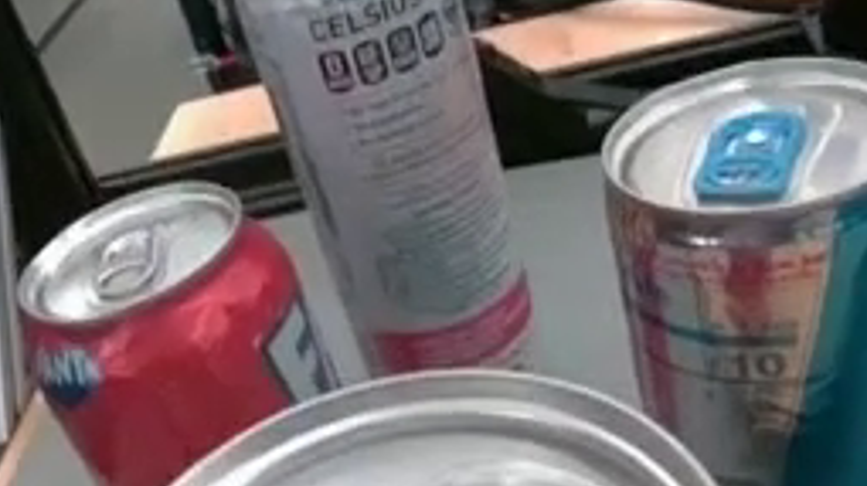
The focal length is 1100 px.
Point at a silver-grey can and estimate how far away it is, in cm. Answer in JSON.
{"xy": [385, 93], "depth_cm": 27.5}
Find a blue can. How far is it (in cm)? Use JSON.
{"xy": [776, 263], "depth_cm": 17.3}
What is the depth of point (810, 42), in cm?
44.9
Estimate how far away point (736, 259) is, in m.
0.175
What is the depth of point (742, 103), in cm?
19.6
